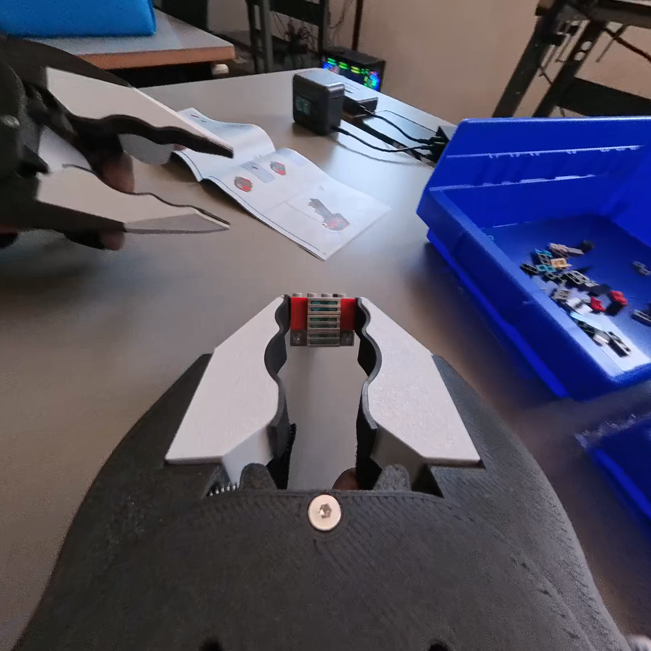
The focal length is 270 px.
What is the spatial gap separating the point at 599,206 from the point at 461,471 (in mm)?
460

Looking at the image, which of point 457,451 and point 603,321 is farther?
point 603,321

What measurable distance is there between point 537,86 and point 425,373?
2.722 m

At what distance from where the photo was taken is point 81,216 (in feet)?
0.530

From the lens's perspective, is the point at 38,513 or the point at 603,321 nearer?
the point at 38,513

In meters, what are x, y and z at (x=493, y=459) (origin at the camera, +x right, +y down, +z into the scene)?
(0.039, 0.032, 0.064)

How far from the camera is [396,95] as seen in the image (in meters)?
2.535

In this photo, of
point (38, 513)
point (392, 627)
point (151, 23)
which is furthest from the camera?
point (151, 23)

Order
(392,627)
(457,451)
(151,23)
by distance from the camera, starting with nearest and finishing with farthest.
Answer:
(392,627)
(457,451)
(151,23)

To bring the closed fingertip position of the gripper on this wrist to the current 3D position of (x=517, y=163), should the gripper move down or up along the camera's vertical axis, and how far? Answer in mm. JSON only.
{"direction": "up", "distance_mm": 137}

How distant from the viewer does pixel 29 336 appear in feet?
0.625

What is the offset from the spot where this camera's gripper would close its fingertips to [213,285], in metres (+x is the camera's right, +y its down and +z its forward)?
(-0.093, -0.019, 0.079)

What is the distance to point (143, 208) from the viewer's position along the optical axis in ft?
0.570

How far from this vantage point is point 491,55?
1.922m

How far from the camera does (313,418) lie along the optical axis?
17.5 cm

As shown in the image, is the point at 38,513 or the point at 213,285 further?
the point at 213,285

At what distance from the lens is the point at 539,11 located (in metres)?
0.989

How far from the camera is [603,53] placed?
4.582 ft

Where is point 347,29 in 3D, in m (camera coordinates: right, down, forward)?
(0.195, -2.599, 2.397)

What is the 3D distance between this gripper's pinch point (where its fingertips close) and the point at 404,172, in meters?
0.320

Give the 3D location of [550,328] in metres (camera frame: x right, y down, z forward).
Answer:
(0.140, 0.002, 0.170)

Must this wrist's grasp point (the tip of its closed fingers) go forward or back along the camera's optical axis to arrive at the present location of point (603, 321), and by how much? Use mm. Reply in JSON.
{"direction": "forward", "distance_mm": 87}

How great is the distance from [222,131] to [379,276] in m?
0.304

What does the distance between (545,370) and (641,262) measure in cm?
24.1

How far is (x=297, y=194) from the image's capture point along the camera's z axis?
0.320 meters

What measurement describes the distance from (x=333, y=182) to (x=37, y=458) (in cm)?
36.1

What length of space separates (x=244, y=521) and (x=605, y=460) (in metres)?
0.223
